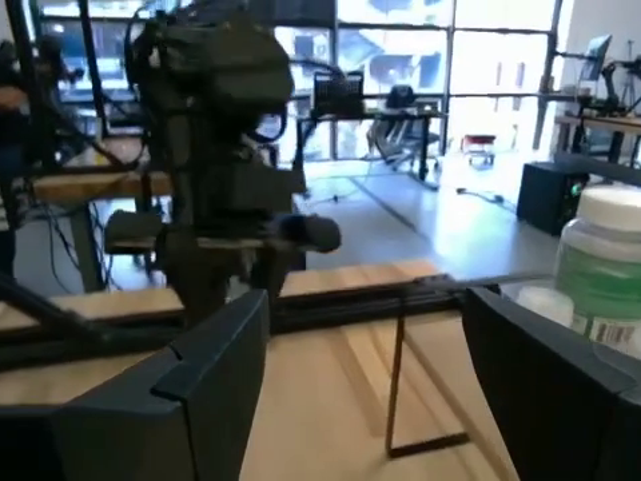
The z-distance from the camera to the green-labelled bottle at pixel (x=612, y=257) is 0.27 m.
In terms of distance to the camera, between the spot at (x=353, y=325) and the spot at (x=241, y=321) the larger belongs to the spot at (x=353, y=325).
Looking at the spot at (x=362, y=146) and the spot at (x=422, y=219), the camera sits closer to the spot at (x=422, y=219).
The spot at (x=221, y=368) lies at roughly 0.07 m from the camera.
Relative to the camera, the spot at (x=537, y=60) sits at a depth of 4.59 m.
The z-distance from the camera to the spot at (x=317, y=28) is 4.34 m.
